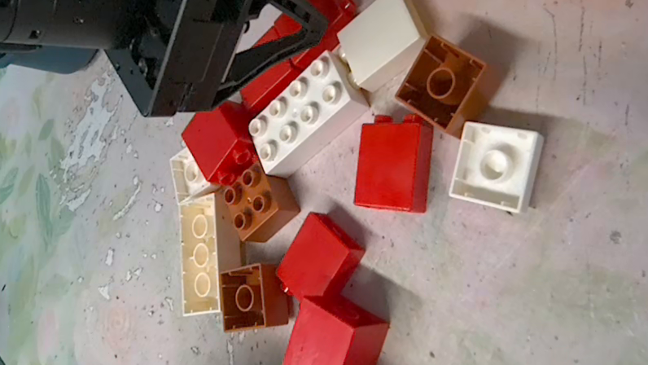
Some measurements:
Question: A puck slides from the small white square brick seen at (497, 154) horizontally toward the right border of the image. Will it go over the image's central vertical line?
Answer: no

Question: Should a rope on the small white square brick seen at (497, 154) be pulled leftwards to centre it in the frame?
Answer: yes

